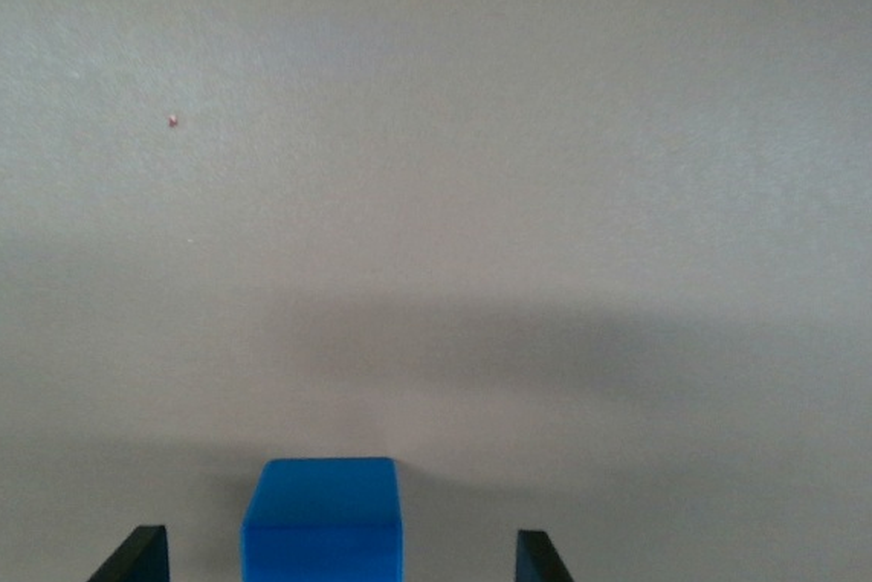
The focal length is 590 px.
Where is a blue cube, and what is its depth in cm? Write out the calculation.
Pixel: (324, 559)
Opposite edges: (241, 563), (403, 558)
Span in the image = √((403 − 241)² + (563 − 558)²) = 162 px
Physical span ≈ 4.8 cm
Depth = focal length × physical span / span in the image = 590 × 4.8 / 162 = 17.5 cm
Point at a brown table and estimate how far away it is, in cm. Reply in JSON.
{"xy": [384, 191], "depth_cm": 20.7}
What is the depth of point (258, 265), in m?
0.209
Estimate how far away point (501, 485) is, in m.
0.229
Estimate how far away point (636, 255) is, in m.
0.215
